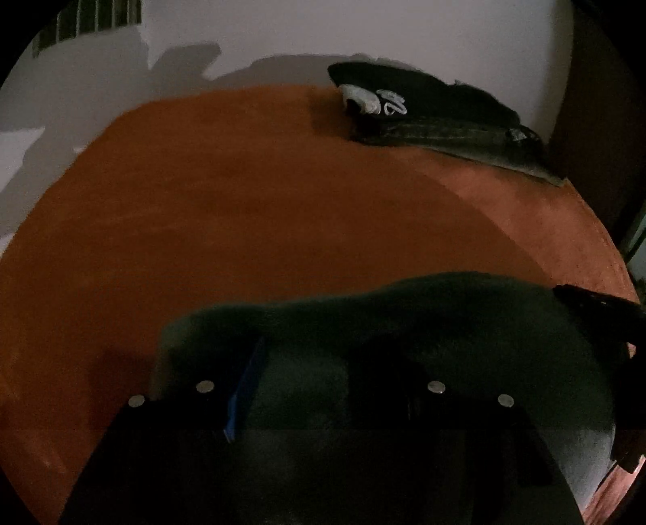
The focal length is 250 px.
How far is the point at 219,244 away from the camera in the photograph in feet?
0.69

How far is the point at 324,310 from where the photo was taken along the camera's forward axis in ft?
0.46

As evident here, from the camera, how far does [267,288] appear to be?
0.613 feet

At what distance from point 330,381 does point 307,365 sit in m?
0.01

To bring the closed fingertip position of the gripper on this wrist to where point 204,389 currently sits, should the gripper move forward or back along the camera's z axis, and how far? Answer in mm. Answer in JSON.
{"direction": "back", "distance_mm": 52}

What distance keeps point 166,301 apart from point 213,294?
44mm

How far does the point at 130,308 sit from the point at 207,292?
0.254 feet

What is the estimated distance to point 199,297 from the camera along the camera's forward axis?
0.18m

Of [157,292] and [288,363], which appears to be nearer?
[288,363]

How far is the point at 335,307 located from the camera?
0.461 ft

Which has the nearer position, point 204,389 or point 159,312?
point 204,389

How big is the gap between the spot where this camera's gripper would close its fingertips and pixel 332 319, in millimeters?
12

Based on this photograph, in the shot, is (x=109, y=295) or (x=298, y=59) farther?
(x=298, y=59)

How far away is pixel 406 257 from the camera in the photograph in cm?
21.1

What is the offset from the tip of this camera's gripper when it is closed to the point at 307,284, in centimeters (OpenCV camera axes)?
(-1.1, -2.5, 5.8)

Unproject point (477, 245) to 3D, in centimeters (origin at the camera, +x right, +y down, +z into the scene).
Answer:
(16.5, -2.8, 22.7)

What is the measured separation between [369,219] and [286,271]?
100mm

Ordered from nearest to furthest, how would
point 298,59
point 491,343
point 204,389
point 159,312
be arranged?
point 204,389 → point 491,343 → point 159,312 → point 298,59

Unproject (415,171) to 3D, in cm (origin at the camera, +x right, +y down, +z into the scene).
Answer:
(12.7, -13.6, 30.2)

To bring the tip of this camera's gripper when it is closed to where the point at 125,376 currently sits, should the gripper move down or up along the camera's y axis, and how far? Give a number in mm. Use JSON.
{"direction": "down", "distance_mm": 43}

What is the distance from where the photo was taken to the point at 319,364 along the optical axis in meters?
0.12

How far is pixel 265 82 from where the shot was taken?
61.6cm

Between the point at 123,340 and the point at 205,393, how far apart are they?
5.35 inches

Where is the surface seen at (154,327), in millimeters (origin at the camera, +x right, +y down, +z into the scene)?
(-129, 43, 156)

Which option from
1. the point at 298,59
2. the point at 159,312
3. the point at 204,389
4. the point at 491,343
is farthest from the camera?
the point at 298,59

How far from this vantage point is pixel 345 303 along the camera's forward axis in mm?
142

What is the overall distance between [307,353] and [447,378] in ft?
0.24
